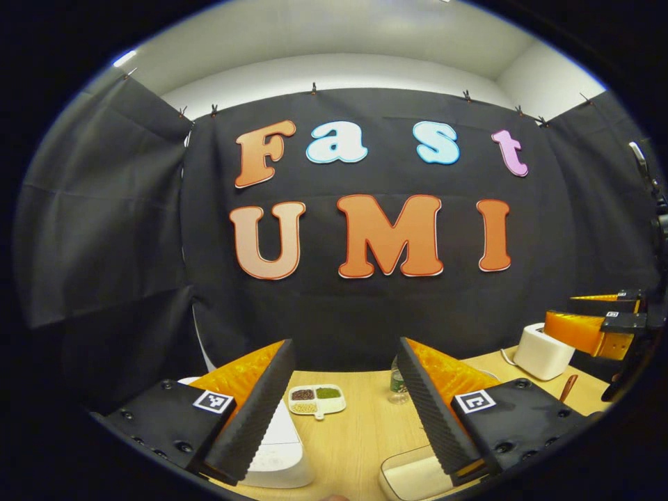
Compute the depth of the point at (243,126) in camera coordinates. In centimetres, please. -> about 86.2 cm
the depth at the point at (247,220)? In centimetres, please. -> about 85.2 cm
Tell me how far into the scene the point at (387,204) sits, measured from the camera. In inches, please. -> about 28.9 in
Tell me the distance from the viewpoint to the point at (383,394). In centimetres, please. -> about 52.1 cm
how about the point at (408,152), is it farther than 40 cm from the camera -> yep
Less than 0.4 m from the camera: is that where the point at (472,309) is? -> nope
